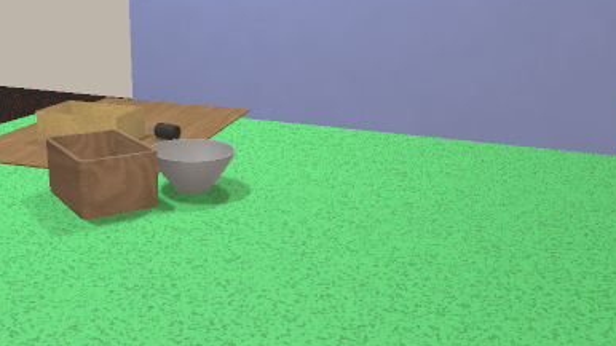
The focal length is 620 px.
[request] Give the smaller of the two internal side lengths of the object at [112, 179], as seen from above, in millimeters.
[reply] 85
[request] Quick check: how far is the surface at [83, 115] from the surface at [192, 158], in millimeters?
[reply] 228
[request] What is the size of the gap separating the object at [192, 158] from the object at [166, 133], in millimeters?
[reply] 176
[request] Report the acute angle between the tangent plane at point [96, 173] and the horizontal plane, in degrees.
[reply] 90
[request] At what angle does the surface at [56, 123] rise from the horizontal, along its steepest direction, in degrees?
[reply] 90
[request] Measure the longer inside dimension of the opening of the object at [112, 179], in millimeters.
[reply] 116
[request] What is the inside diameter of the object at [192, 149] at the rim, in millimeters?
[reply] 106
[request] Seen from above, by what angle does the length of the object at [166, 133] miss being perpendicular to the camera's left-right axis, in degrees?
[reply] 66
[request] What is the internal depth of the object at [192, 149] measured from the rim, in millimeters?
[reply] 44
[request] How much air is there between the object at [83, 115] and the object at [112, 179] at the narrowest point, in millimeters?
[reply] 133
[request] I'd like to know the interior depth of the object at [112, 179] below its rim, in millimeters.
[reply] 62
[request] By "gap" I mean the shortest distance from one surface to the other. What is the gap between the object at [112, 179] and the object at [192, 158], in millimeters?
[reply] 8
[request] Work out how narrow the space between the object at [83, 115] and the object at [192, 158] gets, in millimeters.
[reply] 154
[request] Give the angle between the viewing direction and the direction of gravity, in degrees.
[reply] 73
